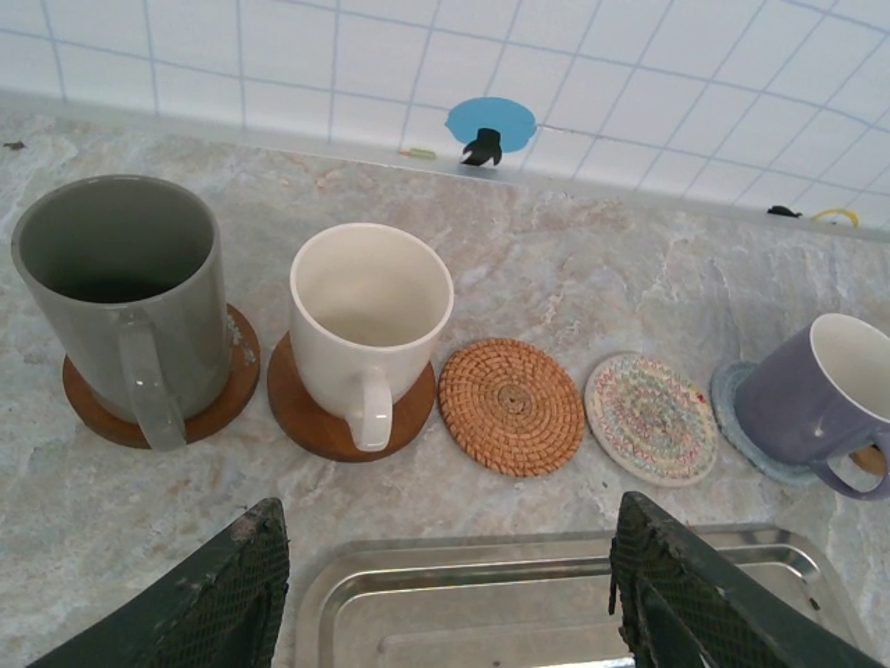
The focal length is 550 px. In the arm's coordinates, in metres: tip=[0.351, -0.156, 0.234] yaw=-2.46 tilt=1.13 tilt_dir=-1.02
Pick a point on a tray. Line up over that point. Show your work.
Tray: pixel (487, 626)
Going straight down, the gripper lands at: (331, 662)
Gap right in the picture: about 0.084 m
Gap up in the picture: about 0.019 m
Picture right, in the arm's axes = (cos(yaw), sin(yaw)) = (cos(-2.46), sin(-2.46)) = (-0.777, -0.630)
Picture up, in the arm's axes = (-sin(yaw), cos(yaw)) = (0.630, -0.777)
Move = gap right * picture right + gap up * picture up = 0.084 * (-0.777, -0.630) + 0.019 * (0.630, -0.777) = (-0.053, -0.068) m
Target = tip + move = (0.351, -0.156) + (-0.053, -0.068) = (0.298, -0.224) m
Distance to move = sqrt((-0.053)^2 + (-0.068)^2) = 0.086 m
Lined up to begin with (within 0.02 m)? 0.086 >= 0.02, so no
